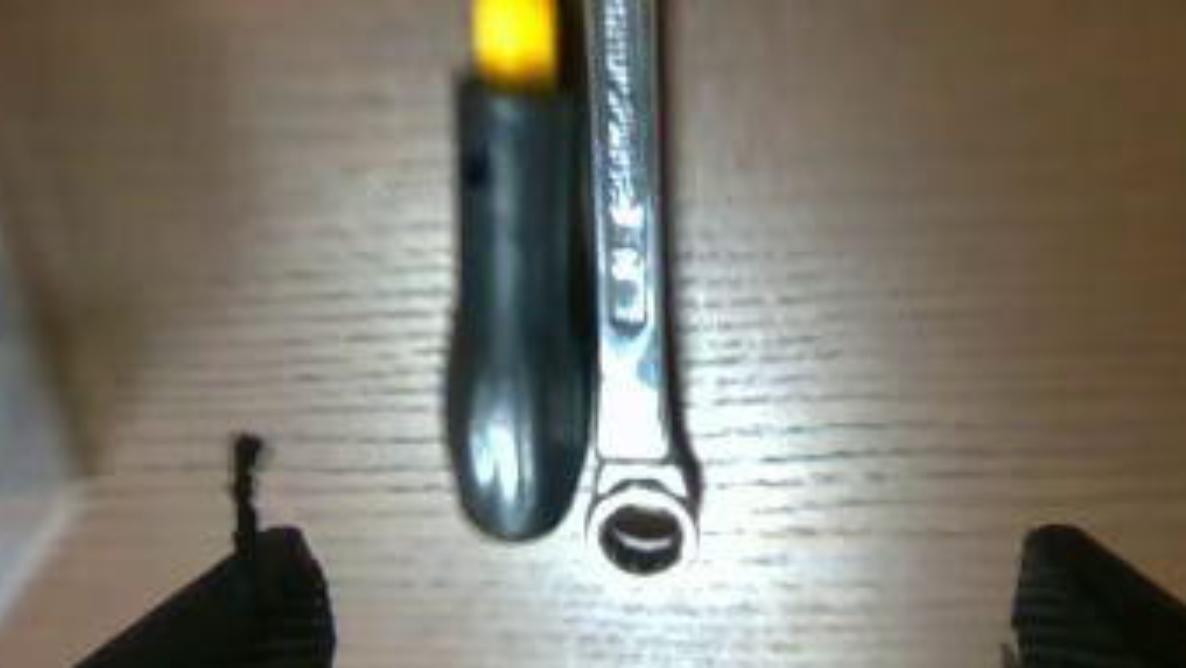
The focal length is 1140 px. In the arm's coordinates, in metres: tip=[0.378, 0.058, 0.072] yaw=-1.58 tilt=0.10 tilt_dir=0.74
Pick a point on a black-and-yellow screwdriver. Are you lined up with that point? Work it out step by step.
Black-and-yellow screwdriver: pixel (502, 246)
Where the gripper would land: (705, 244)
Gap right in the picture ≈ -0.029 m
Gap up in the picture ≈ 0.005 m
Picture right, in the arm's axes = (cos(yaw), sin(yaw)) = (cos(-1.58), sin(-1.58)) = (-0.009, -1.000)
Picture up, in the arm's axes = (-sin(yaw), cos(yaw)) = (1.000, -0.009)
Move = gap right * picture right + gap up * picture up = -0.029 * (-0.009, -1.000) + 0.005 * (1.000, -0.009) = (0.005, 0.029) m
New position = tip + move = (0.378, 0.058) + (0.005, 0.029) = (0.383, 0.087) m
Length of the move = sqrt(0.005^2 + 0.029^2) = 0.029 m
Lined up (within 0.02 m)? 0.029 >= 0.02, so no
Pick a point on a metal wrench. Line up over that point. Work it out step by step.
Metal wrench: pixel (617, 106)
Where the gripper would land: (705, 244)
Gap right in the picture ≈ -0.013 m
Gap up in the picture ≈ 0.023 m
Picture right, in the arm's axes = (cos(yaw), sin(yaw)) = (cos(-1.58), sin(-1.58)) = (-0.009, -1.000)
Picture up, in the arm's axes = (-sin(yaw), cos(yaw)) = (1.000, -0.009)
Move = gap right * picture right + gap up * picture up = -0.013 * (-0.009, -1.000) + 0.023 * (1.000, -0.009) = (0.023, 0.013) m
New position = tip + move = (0.378, 0.058) + (0.023, 0.013) = (0.401, 0.071) m
Length of the move = sqrt(0.023^2 + 0.013^2) = 0.026 m
Lined up before the move (within 0.02 m)? 0.026 >= 0.02, so no
